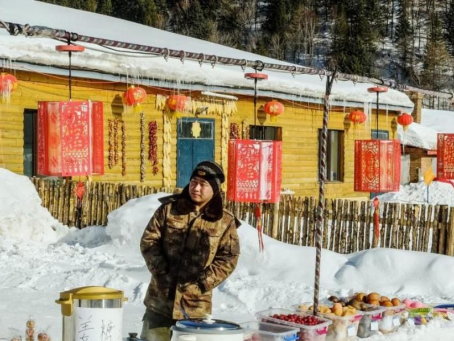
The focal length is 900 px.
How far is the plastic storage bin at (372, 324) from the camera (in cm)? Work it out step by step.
Endpoints: (372, 307), (365, 338)
True size ≈ 24.3 cm
Size in pixels = √((372 - 365)² + (338 - 307)²) = 32 px
Depth = focal length · true size / size in pixels = 900 · 24.3 / 32 = 683.4 cm
